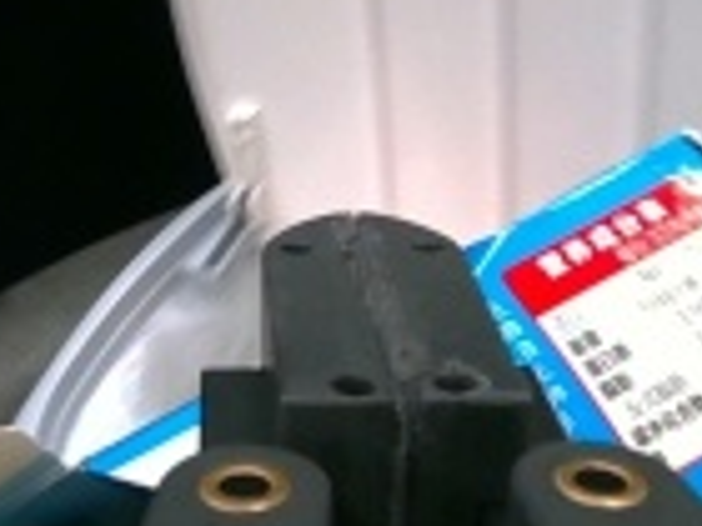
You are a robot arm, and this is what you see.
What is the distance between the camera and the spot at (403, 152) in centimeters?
About 29 cm.
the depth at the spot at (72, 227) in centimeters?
About 149 cm.
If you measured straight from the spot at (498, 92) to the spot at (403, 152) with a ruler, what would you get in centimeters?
About 3 cm.
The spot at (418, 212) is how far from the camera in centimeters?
About 29 cm.
